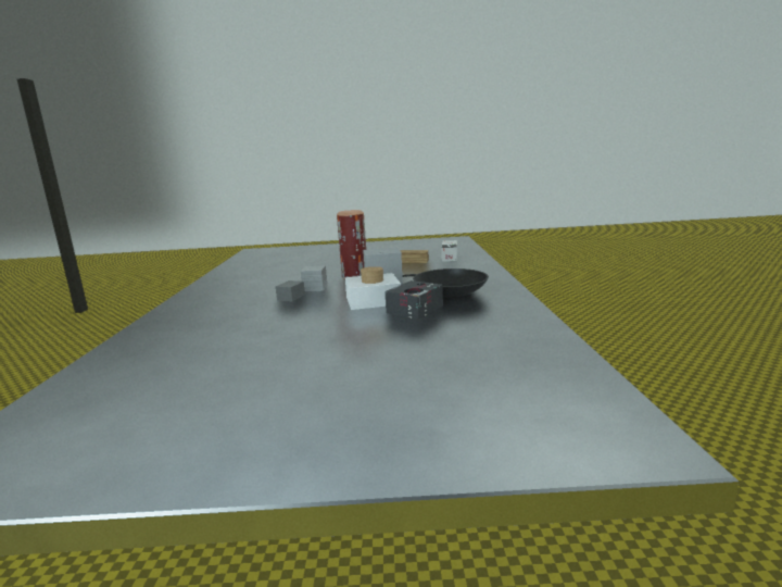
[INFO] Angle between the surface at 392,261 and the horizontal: 90 deg
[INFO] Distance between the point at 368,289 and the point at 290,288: 15.0 centimeters
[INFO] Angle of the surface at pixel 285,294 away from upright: 0 deg
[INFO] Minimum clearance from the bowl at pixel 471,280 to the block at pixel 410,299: 0.6 centimeters
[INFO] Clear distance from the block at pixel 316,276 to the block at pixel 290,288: 1.8 centimeters
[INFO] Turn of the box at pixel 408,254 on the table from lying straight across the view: 12 deg
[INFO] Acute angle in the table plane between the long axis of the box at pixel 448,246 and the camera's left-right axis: 82 deg
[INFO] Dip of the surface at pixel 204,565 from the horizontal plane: 0 deg
